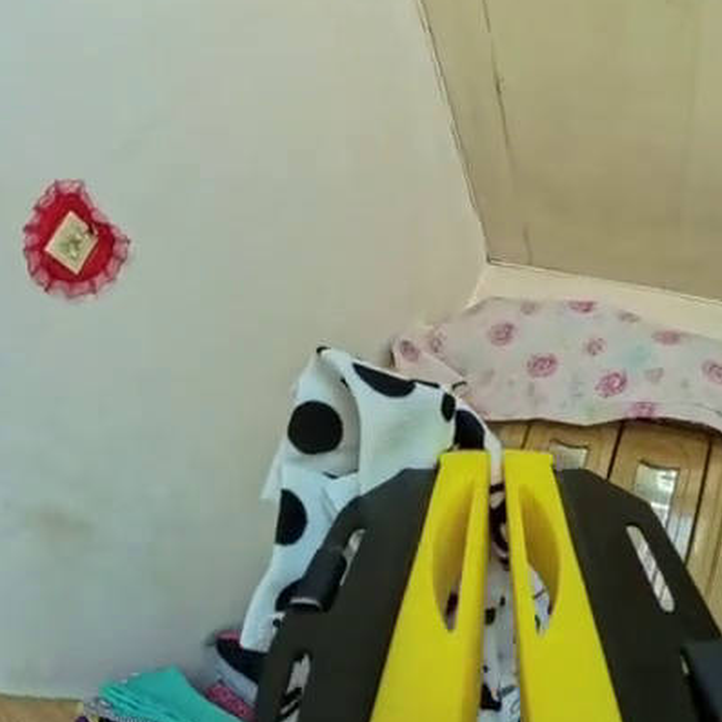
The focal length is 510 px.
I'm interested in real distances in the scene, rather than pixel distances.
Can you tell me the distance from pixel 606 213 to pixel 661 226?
0.899 ft

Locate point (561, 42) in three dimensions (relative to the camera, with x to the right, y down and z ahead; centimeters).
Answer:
(67.4, -126.8, 170.9)

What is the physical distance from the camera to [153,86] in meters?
1.173

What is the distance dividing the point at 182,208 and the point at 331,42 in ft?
2.518

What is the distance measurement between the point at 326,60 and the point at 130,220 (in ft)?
2.742

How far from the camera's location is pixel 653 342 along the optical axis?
1850mm

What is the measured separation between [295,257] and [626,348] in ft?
4.316

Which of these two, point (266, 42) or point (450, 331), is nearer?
point (266, 42)

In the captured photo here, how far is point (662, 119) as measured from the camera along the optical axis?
1731 millimetres

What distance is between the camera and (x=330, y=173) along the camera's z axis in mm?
1740

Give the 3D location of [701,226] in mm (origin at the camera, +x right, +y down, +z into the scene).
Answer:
(1530, -709, 2029)

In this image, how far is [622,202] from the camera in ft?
7.115

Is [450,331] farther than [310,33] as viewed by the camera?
Yes

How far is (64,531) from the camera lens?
47.96 inches

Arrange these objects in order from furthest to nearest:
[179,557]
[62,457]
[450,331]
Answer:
[450,331], [179,557], [62,457]

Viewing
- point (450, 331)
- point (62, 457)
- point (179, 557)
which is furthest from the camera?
point (450, 331)

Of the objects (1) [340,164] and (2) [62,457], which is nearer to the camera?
(2) [62,457]

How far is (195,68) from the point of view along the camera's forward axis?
4.087 feet

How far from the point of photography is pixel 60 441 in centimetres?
117.8

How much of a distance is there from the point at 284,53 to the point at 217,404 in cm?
107.5

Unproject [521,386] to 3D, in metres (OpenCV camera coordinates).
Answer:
(0.654, 0.095, 2.041)

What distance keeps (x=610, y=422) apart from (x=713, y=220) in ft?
3.652

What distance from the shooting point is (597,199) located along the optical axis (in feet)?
7.311
